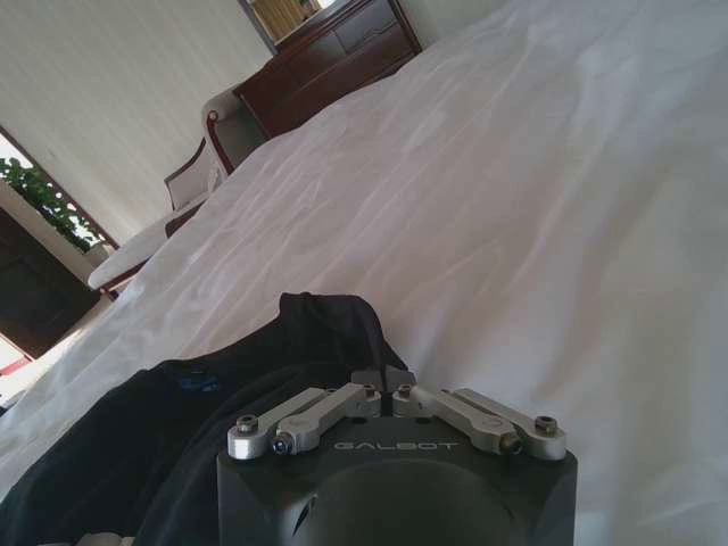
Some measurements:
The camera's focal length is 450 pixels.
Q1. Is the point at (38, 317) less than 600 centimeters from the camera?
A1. Yes

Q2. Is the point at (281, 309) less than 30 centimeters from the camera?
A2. No

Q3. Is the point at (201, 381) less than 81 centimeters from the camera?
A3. Yes

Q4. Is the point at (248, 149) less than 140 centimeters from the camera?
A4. No

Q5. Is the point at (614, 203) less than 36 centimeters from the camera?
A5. Yes

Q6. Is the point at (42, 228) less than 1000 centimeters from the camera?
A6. Yes

